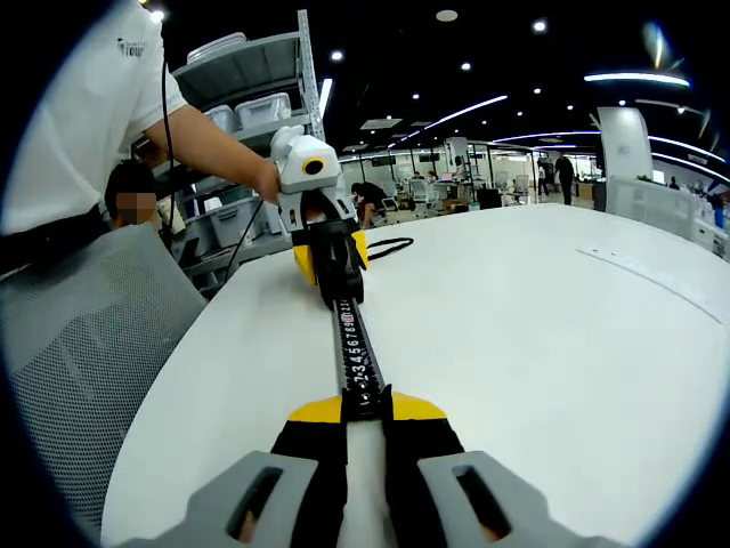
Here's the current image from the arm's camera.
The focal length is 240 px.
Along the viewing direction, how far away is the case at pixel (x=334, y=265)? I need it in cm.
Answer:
22.7 cm
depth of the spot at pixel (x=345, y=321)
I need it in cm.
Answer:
19.5 cm
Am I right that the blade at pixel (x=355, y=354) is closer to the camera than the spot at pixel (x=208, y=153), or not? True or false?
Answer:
true
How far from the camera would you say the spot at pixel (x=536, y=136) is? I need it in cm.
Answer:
436.9 cm
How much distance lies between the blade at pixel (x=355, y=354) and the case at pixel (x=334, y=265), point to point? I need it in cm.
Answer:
10.0 cm
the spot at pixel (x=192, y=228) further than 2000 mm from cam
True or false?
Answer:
false
